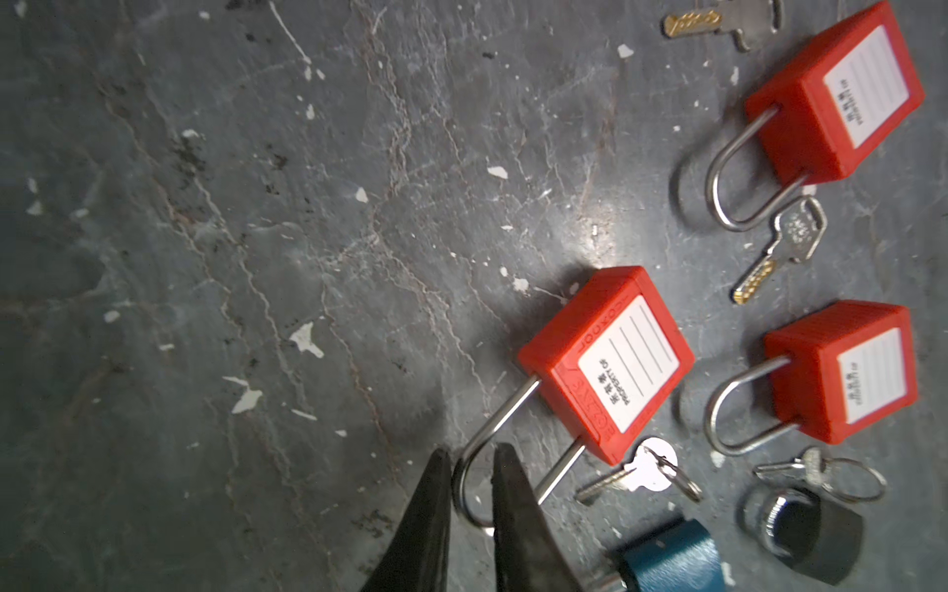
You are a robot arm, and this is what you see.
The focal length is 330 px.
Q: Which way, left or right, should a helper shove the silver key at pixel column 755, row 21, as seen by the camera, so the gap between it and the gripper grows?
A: right
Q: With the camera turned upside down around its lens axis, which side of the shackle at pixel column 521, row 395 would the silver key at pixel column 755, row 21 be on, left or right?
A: left
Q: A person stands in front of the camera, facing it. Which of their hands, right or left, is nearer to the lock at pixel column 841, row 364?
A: left
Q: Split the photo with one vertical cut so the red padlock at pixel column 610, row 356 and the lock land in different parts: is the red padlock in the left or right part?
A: left
